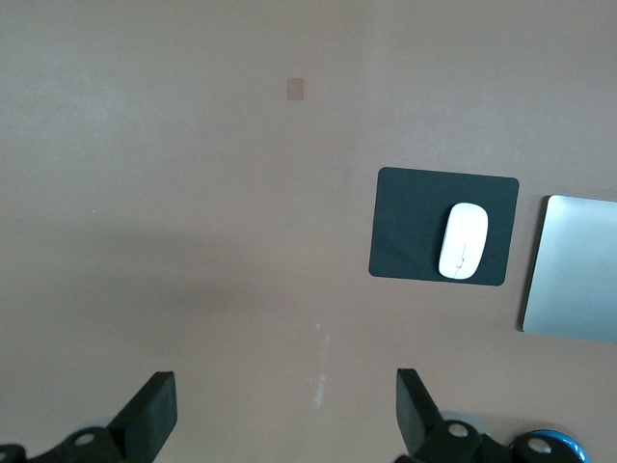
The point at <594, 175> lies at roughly 54 cm from the camera.
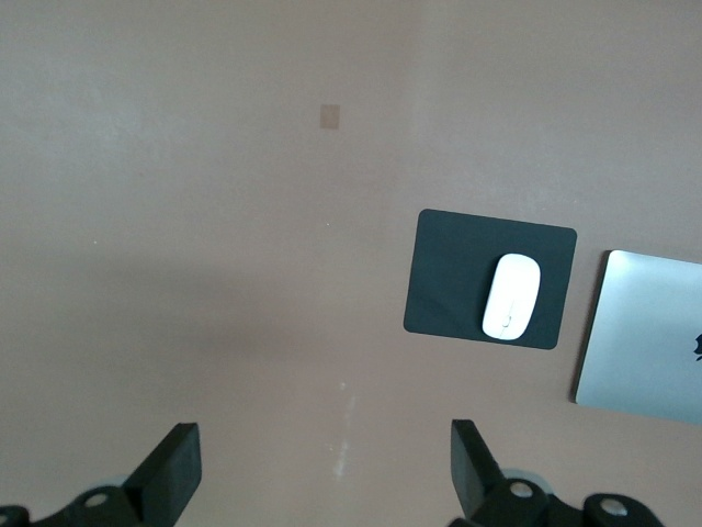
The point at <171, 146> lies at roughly 54 cm from the camera.
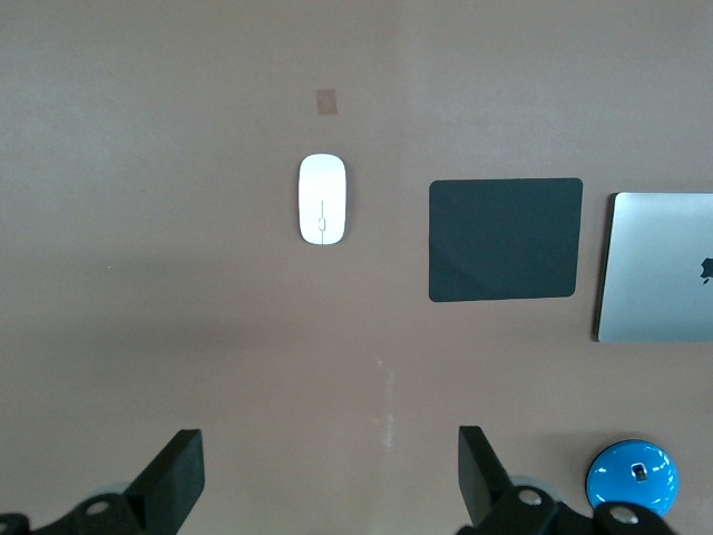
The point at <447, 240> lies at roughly 58 cm from the camera.
